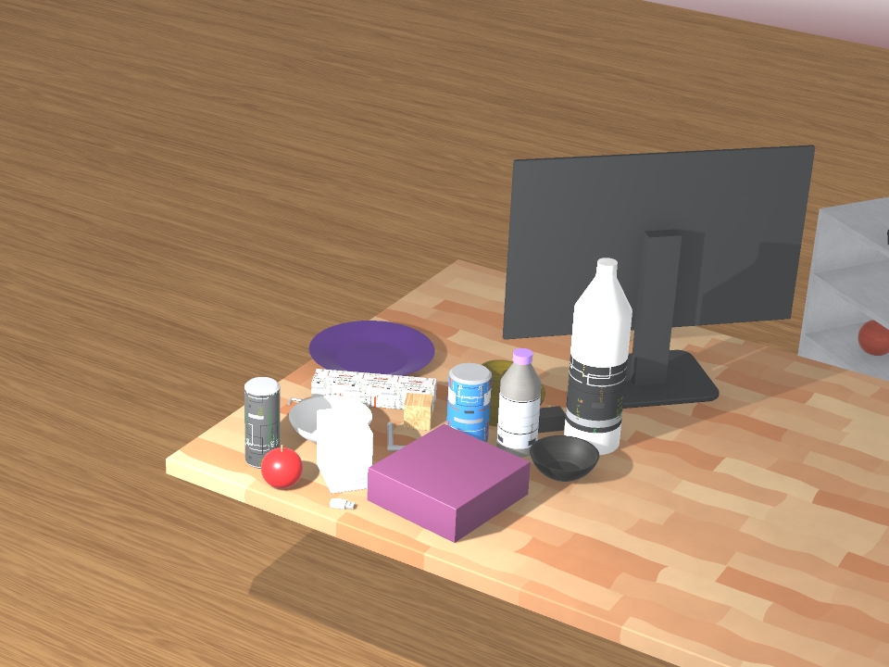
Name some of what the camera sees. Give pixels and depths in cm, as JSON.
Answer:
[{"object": "plate", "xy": [372, 348], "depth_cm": 303.4}, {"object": "bottle", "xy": [599, 360], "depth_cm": 268.0}]

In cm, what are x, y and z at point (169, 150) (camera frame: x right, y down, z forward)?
(-86.8, -57.8, 559.9)

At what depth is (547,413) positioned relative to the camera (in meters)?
2.807

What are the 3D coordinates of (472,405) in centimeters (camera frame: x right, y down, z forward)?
(4.3, 11.0, 271.5)

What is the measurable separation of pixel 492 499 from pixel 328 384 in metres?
0.415

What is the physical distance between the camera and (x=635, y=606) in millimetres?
2405

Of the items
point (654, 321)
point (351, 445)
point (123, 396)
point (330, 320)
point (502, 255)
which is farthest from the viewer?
point (502, 255)

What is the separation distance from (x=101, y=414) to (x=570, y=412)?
168.7 centimetres

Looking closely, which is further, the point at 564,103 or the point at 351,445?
the point at 564,103

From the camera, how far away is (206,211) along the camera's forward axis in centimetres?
518.0

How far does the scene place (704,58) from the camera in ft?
21.785

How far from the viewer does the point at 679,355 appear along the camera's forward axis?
3.045 meters

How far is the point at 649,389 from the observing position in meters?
2.932

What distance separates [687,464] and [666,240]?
1.188ft

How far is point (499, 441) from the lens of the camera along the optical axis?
2748 millimetres

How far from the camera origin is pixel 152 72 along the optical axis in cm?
625.2

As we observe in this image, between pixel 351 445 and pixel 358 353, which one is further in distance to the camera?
pixel 358 353

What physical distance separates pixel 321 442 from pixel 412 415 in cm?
19.9
